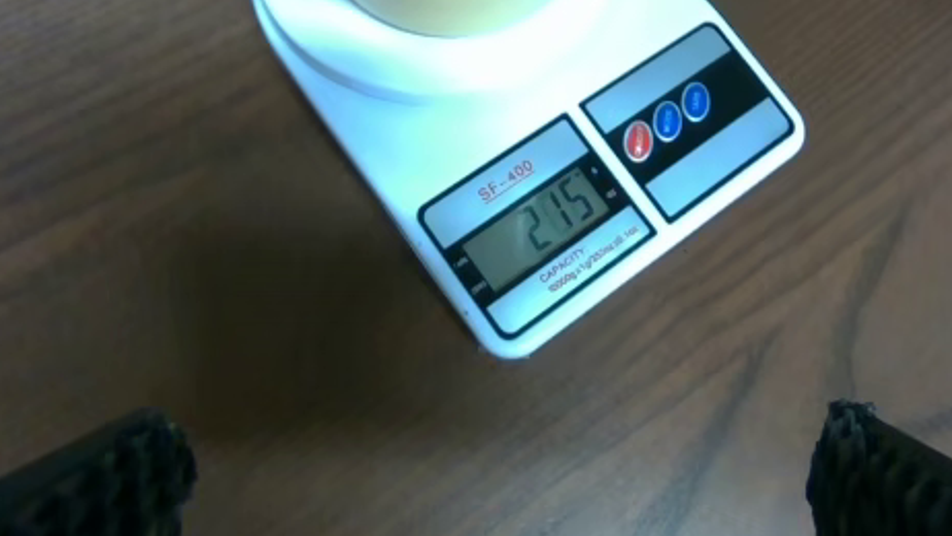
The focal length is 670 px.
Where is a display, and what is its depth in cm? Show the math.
Pixel: (563, 209)
Edges: (478, 267), (594, 188)
Size in pixels = √((594 - 478)² + (267 - 188)²) = 140 px
Physical size ≈ 5.1 cm
Distance from the camera = focal length × physical size / size in pixels = 670 × 5.1 / 140 = 24.4 cm
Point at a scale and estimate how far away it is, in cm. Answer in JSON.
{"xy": [553, 141], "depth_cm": 24.5}
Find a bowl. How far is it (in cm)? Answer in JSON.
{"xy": [474, 7], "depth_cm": 20.7}
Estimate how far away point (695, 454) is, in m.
0.230
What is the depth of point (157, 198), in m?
0.252
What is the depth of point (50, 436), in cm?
22.2
